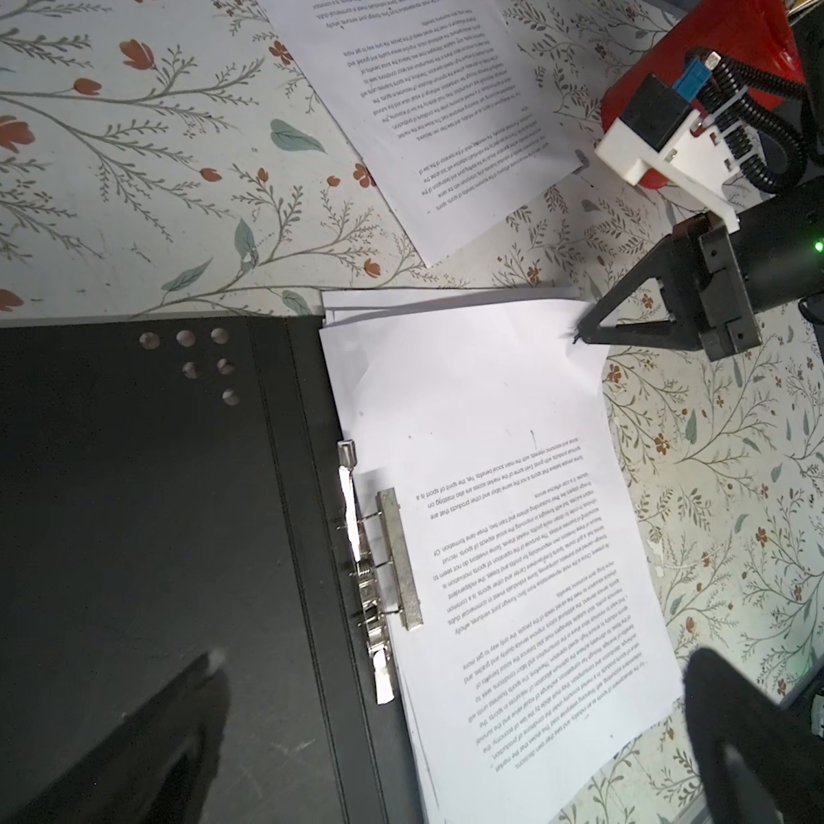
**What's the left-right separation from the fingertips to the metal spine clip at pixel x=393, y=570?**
0.031 meters left

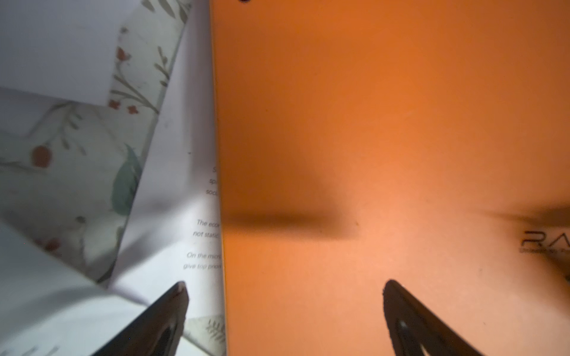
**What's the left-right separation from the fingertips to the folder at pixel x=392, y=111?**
0.062 meters right

